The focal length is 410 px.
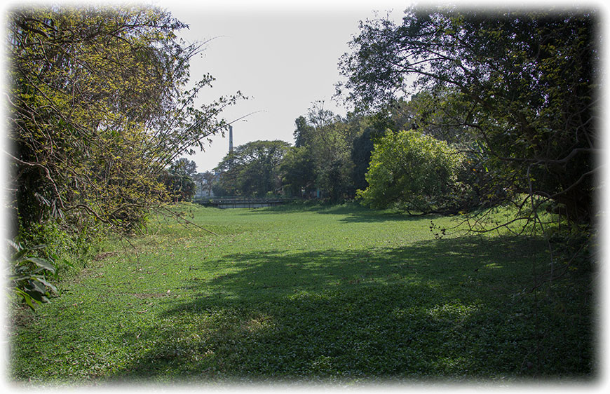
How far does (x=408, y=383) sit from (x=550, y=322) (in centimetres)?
219

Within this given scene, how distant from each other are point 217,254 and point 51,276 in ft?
17.9

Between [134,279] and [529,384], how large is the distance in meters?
7.26

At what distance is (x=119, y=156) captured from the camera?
19.8 ft

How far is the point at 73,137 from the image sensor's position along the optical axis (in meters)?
6.01

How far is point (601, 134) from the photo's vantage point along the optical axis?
169 inches

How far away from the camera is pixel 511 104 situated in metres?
6.45

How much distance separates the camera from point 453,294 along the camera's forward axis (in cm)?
613

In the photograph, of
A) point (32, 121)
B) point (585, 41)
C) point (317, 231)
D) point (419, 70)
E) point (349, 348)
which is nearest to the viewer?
point (349, 348)

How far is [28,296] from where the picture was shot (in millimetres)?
4453

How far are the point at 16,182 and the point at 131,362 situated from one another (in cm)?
336

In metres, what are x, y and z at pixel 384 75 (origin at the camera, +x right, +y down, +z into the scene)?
(2.35, -3.59, 12.03)

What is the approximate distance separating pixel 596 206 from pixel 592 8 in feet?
11.0

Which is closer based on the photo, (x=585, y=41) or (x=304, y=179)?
(x=585, y=41)

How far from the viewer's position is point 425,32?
11672 millimetres

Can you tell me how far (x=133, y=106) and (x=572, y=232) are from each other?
8529 millimetres

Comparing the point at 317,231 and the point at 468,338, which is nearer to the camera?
the point at 468,338

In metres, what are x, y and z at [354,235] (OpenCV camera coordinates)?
(2.00, 1.57, 16.47)

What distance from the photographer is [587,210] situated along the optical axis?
6.79 metres

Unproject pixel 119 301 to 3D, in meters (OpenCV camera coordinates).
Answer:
(-2.96, 1.66, 6.50)

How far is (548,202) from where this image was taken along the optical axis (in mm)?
10102

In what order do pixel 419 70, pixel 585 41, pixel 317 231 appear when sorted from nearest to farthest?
pixel 585 41 → pixel 419 70 → pixel 317 231

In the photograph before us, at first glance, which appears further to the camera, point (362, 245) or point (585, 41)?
point (362, 245)
